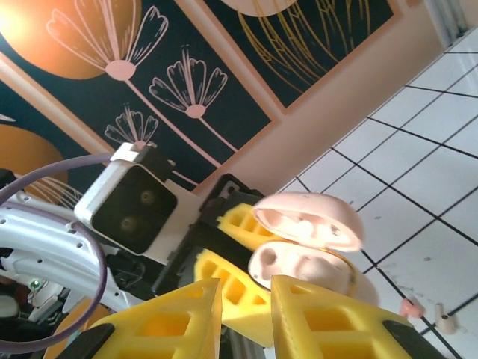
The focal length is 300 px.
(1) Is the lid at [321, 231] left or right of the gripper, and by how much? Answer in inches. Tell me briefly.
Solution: Probably 1.2 inches to the right.
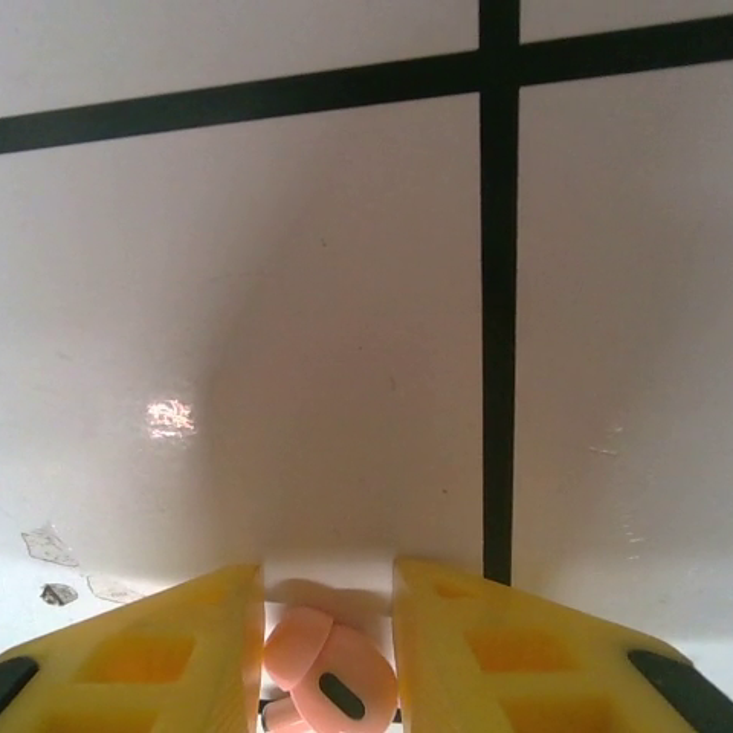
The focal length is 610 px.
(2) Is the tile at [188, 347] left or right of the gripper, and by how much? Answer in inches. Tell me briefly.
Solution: Probably 0.7 inches to the left.
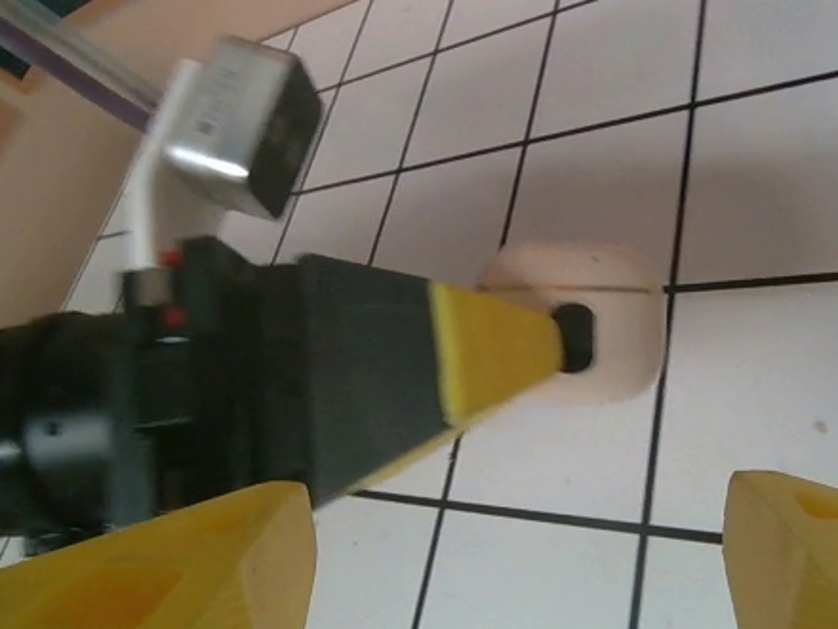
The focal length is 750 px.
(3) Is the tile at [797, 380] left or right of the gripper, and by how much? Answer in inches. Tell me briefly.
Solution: Probably 4.2 inches to the right.
